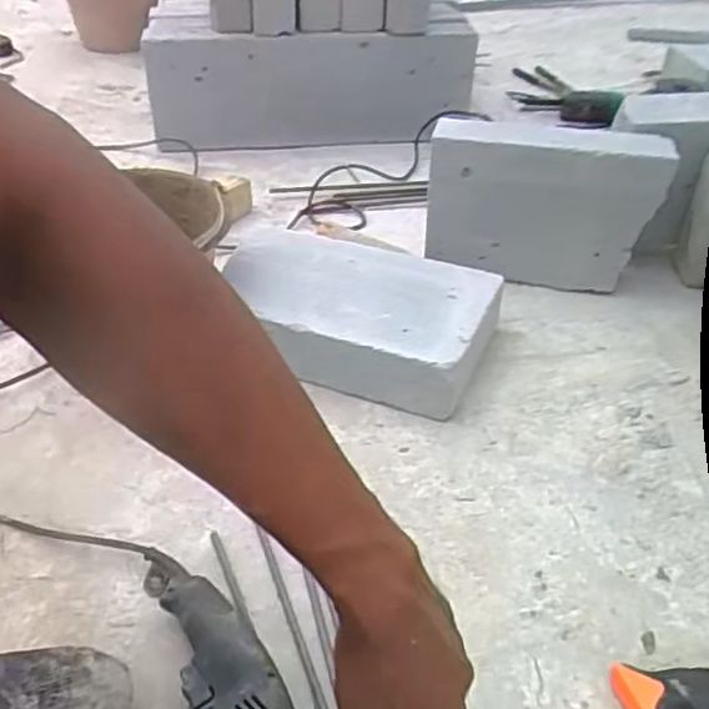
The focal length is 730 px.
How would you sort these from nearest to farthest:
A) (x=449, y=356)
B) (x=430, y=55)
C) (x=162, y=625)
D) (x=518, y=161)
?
(x=162, y=625) < (x=449, y=356) < (x=518, y=161) < (x=430, y=55)

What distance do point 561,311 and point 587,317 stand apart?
3.4 centimetres

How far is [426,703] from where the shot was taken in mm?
395

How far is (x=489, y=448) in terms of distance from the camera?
74.5 centimetres

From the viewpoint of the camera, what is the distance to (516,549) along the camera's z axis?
650mm

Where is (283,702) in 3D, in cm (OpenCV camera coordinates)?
(-4.9, 24.0, 50.4)

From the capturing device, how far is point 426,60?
4.147ft

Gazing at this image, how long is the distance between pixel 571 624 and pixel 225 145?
101.9 centimetres

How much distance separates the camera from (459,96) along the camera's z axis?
50.54 inches

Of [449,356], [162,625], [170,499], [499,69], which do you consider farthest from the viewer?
[499,69]

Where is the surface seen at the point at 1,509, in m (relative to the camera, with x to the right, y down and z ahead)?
(-0.328, 0.145, 0.678)

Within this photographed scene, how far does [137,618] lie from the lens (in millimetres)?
596

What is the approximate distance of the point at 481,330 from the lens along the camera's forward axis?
79.5cm

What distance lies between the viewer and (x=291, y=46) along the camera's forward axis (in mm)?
1234

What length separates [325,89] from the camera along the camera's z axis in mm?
1276

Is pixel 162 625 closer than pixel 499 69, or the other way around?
pixel 162 625

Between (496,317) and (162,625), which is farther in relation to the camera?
(496,317)

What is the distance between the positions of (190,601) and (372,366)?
31.2cm

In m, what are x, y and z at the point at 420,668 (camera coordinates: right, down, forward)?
(0.035, 0.167, 0.387)

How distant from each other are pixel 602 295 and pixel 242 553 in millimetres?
581

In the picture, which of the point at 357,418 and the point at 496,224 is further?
the point at 496,224

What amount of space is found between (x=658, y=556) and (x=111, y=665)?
0.460 metres

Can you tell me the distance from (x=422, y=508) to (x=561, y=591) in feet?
0.469
